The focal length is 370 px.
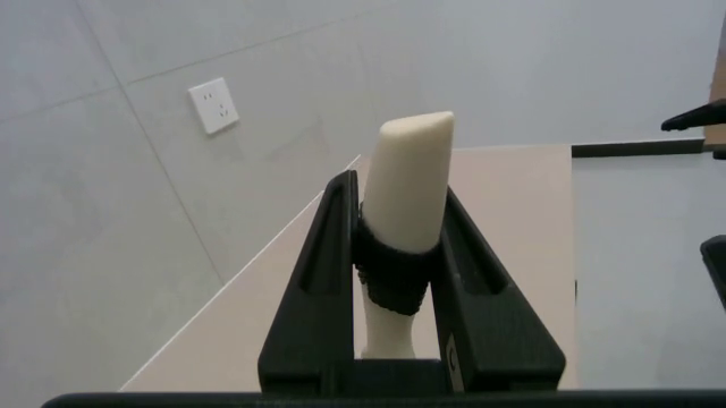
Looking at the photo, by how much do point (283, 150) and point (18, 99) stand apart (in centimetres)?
48.7

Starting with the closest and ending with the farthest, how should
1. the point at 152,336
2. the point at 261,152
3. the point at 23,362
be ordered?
1. the point at 23,362
2. the point at 152,336
3. the point at 261,152

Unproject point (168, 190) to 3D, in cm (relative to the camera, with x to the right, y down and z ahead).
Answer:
(-31.7, -2.9, 60.4)

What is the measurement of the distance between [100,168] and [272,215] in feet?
1.198

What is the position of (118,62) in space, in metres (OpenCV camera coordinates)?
(-0.359, -0.216, 0.541)

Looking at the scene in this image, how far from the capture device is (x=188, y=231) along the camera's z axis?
2.078ft

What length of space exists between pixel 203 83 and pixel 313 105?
1.169ft

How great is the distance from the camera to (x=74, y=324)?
0.477 metres

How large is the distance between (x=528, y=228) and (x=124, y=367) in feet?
2.279

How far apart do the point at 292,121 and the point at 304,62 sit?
0.572 feet

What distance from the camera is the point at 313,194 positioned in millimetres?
983

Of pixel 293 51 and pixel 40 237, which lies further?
pixel 293 51

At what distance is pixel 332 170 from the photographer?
1.064 metres

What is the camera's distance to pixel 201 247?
65.6 centimetres

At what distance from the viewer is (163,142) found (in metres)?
0.601

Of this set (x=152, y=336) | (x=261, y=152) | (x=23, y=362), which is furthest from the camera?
(x=261, y=152)

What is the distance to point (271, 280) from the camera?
0.720 meters

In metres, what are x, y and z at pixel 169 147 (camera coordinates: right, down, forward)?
(-0.318, -0.101, 0.610)

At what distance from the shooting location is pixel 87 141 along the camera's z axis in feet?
1.644

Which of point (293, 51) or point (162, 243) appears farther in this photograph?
point (293, 51)

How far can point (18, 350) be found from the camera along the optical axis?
42.6cm

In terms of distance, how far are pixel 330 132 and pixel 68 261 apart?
72.0 cm
